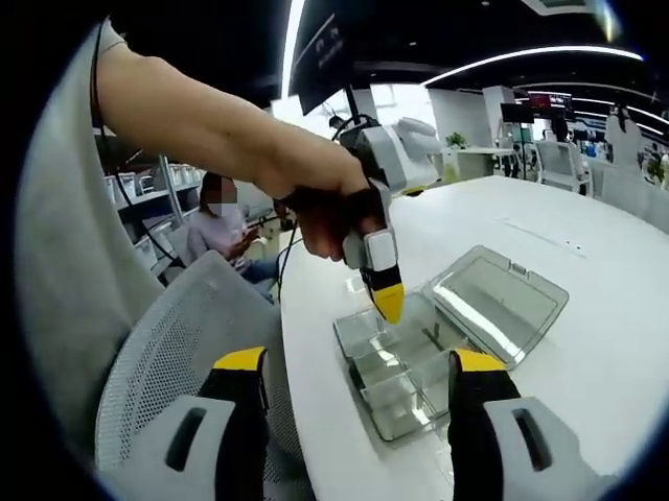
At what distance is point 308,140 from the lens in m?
0.15

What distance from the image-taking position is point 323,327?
323mm

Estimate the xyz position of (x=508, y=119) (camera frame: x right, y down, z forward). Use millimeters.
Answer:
(2530, -2179, 2387)

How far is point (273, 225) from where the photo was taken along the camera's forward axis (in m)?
3.94

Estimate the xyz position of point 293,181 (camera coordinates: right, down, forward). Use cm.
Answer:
(-4.8, -5.9, 16.8)

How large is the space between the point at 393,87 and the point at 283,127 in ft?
17.30

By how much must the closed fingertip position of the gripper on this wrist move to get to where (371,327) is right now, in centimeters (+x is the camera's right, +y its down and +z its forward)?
(1.4, 4.0, 14.7)

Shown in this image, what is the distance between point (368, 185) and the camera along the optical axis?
173 millimetres

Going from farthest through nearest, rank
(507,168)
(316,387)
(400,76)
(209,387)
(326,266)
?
1. (400,76)
2. (507,168)
3. (326,266)
4. (316,387)
5. (209,387)

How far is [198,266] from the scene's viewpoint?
0.27 meters

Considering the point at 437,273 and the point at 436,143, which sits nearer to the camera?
the point at 436,143

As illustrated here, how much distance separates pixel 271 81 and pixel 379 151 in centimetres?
413.4

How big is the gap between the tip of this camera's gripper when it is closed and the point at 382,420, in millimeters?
121

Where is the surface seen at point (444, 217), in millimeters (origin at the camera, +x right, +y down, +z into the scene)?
(275, -108, 609)

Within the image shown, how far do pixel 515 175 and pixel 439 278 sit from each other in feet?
14.40

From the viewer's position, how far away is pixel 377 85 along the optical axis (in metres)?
3.78

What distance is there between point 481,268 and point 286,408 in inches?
12.04

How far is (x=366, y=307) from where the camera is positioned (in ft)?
1.12

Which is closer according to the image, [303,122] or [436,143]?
[436,143]

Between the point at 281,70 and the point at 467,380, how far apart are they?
4.02 meters

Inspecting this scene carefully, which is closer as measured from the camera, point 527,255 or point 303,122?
point 527,255

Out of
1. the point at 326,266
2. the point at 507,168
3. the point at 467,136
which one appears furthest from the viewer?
the point at 467,136

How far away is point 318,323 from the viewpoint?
0.33m

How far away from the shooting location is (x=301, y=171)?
0.16 metres

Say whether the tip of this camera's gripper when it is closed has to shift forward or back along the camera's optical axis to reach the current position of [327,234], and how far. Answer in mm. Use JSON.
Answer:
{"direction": "forward", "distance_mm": 74}

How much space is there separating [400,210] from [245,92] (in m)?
4.03

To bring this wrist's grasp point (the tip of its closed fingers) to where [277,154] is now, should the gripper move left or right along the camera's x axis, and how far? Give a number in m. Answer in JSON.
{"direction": "left", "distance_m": 0.069}
